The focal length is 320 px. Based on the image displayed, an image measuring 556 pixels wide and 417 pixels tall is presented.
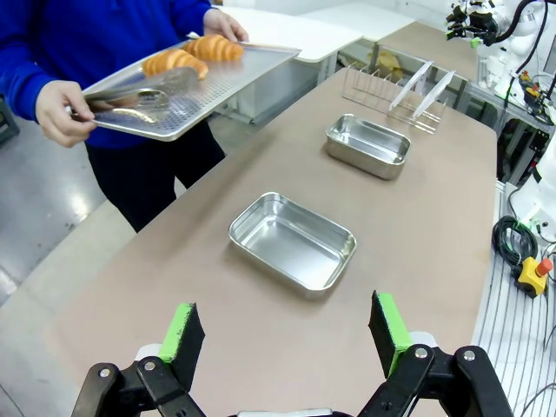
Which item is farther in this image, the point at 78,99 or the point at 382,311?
the point at 78,99

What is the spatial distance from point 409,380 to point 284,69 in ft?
8.35

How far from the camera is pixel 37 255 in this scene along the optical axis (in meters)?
1.48

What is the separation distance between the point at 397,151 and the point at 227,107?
6.554 feet

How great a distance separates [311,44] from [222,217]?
1.02m

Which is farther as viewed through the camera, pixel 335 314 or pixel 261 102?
pixel 261 102

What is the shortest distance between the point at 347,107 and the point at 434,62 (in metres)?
1.02

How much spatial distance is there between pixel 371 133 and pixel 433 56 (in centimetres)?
127.4

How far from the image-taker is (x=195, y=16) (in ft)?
1.94

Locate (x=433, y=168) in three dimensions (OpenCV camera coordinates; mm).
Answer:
(381, -111, 707)

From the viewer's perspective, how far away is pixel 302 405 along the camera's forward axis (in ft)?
1.20

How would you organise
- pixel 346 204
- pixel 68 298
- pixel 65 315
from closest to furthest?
pixel 65 315
pixel 346 204
pixel 68 298

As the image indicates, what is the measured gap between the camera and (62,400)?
1.00 metres

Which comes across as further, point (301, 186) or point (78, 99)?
point (301, 186)

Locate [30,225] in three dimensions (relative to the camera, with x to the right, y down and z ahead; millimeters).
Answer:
(-1624, 81, 1616)

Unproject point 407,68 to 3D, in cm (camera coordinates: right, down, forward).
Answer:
(161.6, -180.7, 342.0)

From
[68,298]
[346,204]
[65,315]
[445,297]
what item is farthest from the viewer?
[68,298]

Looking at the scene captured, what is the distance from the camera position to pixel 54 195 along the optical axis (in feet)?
5.90

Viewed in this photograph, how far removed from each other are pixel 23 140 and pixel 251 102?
2213 millimetres

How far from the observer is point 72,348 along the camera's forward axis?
0.38m

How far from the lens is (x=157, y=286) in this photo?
1.552 ft

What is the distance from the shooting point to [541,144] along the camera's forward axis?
1.39 meters

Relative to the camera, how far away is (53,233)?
5.239ft
